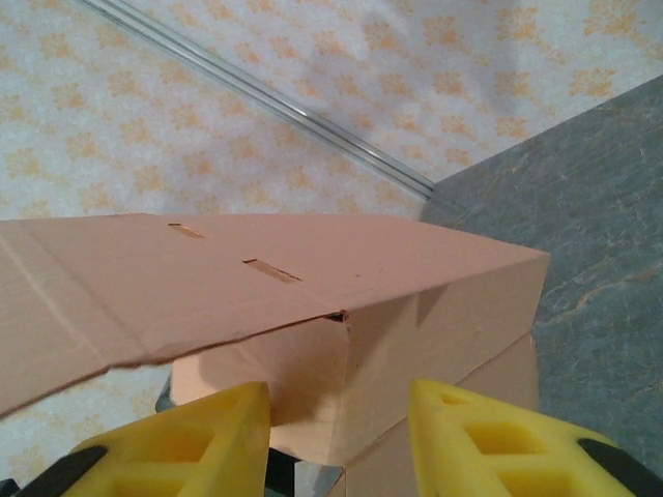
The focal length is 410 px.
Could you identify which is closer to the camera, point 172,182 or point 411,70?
point 411,70

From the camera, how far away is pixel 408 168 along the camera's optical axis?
885 millimetres

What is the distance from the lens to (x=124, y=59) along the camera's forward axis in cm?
75.7

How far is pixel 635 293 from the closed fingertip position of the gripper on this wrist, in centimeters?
38.0

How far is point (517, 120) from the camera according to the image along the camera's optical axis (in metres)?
0.613

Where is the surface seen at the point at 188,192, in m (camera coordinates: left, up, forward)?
(0.280, 0.101, 0.767)

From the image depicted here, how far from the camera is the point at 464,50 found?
1.758ft

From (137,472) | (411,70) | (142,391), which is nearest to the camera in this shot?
(137,472)

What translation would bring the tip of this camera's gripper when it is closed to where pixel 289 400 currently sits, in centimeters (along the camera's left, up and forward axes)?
(1.1, -0.2, 0.2)

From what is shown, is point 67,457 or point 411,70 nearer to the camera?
point 67,457

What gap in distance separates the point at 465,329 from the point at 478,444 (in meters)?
0.068

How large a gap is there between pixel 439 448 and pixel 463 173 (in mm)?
783

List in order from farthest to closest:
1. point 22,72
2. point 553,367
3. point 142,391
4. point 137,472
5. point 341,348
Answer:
point 22,72 > point 142,391 > point 553,367 > point 341,348 > point 137,472

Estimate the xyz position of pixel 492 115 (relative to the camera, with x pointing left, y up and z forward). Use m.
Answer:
(-0.244, 0.202, 0.627)

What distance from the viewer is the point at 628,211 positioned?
407 mm

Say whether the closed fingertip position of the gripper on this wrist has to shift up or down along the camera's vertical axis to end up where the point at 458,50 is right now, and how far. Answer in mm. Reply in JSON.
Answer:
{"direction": "up", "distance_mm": 297}

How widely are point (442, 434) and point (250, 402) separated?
0.120ft

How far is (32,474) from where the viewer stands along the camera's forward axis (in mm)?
562

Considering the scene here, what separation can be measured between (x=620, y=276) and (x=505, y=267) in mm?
309

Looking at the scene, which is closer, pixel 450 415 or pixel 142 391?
pixel 450 415

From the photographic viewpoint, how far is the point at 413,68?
0.608 metres

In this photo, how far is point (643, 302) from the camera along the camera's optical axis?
13.79 inches

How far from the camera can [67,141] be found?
2.343ft

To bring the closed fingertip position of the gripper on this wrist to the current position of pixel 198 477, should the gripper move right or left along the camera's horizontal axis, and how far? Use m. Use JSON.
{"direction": "left", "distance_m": 0.020}

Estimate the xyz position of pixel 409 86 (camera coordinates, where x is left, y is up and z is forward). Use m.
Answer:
(-0.119, 0.255, 0.647)

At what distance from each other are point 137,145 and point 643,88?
0.779m

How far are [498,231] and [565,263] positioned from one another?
151mm
